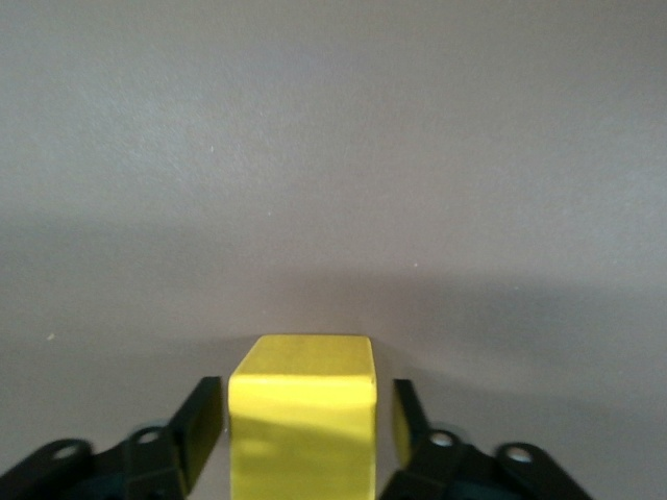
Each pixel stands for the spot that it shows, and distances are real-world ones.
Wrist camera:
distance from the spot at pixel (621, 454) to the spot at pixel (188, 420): 7.5 inches
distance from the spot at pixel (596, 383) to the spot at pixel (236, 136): 7.7 inches
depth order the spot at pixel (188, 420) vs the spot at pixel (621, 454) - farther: the spot at pixel (621, 454)
